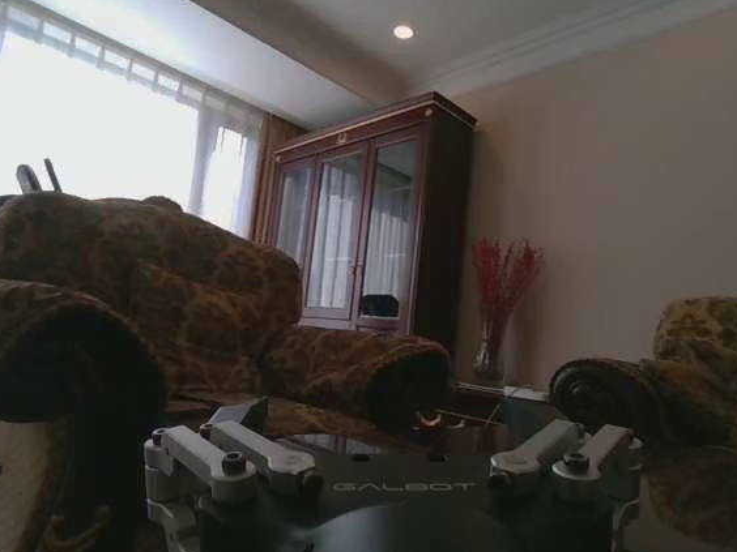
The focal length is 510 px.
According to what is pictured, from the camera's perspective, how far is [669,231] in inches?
88.75

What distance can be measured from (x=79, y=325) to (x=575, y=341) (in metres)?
2.22

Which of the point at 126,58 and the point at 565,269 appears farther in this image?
the point at 126,58

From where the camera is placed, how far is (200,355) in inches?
54.52

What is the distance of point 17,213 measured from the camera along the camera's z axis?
1.25m

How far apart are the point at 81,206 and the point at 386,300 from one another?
1781mm

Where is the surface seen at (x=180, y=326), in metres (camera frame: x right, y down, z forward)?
(-0.511, 0.140, 1.378)

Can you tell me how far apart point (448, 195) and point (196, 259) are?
170.1cm

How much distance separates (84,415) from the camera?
2.641 ft

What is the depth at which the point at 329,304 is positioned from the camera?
10.547 feet

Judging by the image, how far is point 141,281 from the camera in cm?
138.9

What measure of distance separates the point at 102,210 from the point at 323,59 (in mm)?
2172

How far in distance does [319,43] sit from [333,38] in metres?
0.09

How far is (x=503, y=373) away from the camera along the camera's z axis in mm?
2655

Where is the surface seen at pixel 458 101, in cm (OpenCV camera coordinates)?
(56.2, -110.0, 324.8)

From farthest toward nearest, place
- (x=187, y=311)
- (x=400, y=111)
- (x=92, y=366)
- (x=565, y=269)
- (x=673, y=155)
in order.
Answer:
(x=400, y=111)
(x=565, y=269)
(x=673, y=155)
(x=187, y=311)
(x=92, y=366)

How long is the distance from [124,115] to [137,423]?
2.88m

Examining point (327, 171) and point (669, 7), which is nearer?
point (669, 7)

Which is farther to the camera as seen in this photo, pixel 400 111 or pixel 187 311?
pixel 400 111

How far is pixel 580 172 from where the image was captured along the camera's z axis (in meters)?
2.59

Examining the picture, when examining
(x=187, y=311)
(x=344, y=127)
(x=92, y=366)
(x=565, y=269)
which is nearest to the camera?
(x=92, y=366)

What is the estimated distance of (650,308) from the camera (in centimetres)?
224.9

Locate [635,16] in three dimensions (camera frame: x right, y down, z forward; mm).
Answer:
(1310, -1276, 2540)
